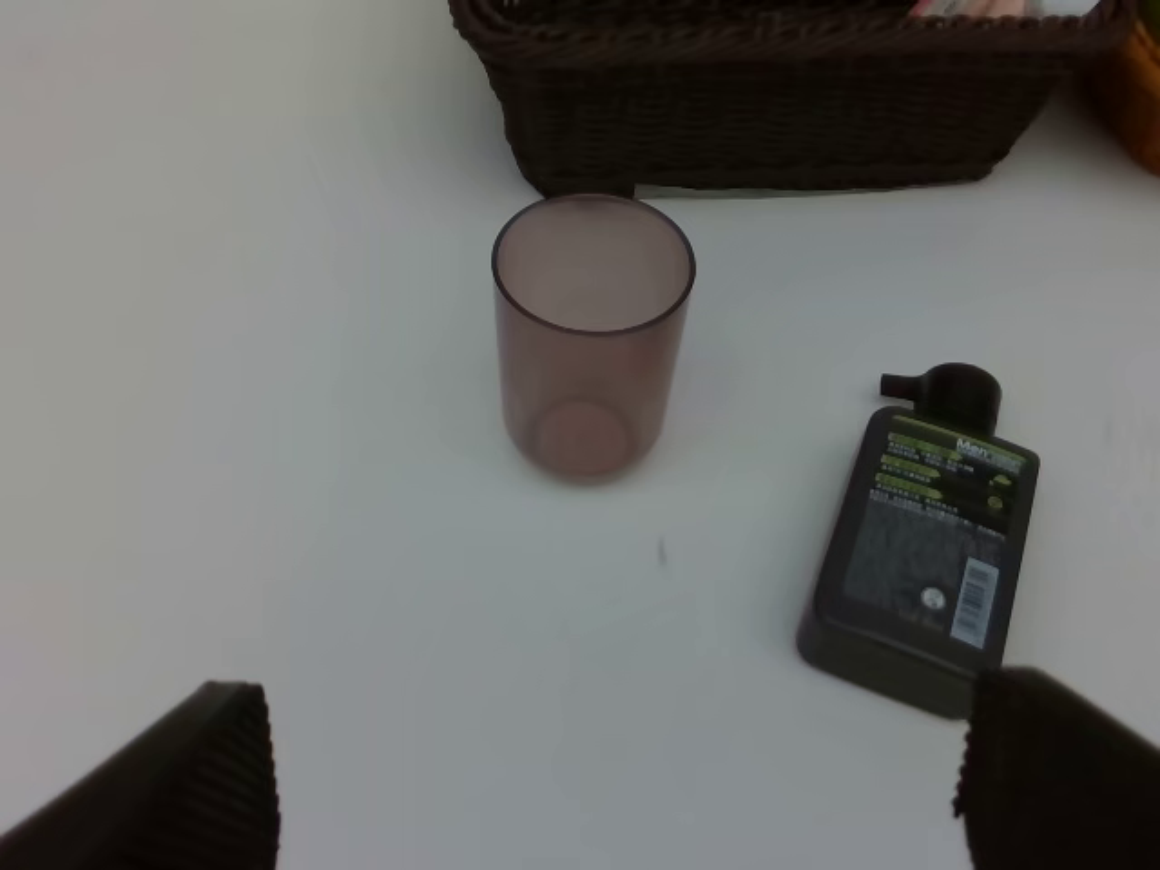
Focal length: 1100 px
[request] Longest side of the translucent purplish cup at [593, 336] — how long? Reply in plain English.
[reply] The object referred to as the translucent purplish cup at [593, 336] is roughly 10.9 cm long.
[request] Does the width of the translucent purplish cup at [593, 336] exceed 4 cm? Yes or no?
[reply] Yes
[request] I'm curious how wide the dark flat labelled bottle at [925, 539] is. Reply in plain English.
[reply] A gripper closing on the dark flat labelled bottle at [925, 539] needs an opening of about 6.4 cm.
[request] distance from camera to the dark brown basket at [762, 109]? Reply in plain English.
[reply] Judging by eye, the dark brown basket at [762, 109] is 48.2 cm from the camera.
